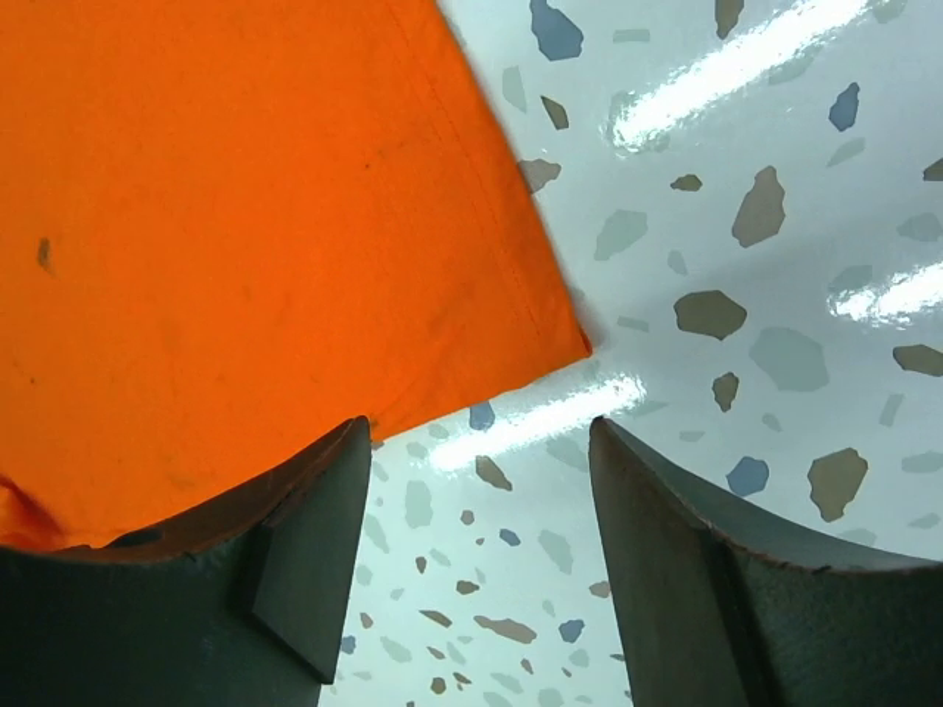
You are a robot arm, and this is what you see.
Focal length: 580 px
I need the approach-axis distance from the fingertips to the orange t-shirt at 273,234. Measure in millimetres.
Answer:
Approx. 120 millimetres
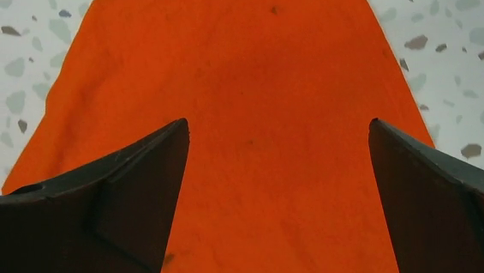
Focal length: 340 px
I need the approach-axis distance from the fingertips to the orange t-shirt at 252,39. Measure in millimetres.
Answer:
Approx. 144 millimetres
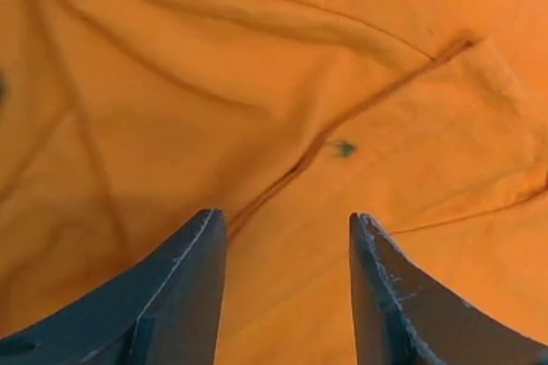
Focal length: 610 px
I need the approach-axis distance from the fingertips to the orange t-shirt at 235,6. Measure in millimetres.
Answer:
Approx. 66 millimetres
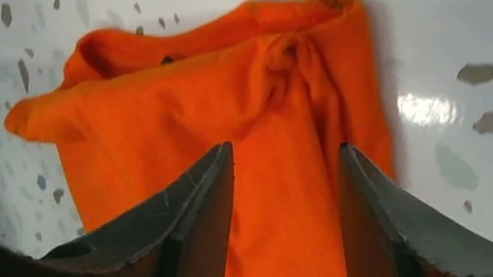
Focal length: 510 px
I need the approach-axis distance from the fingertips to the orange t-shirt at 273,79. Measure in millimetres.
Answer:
Approx. 50 millimetres
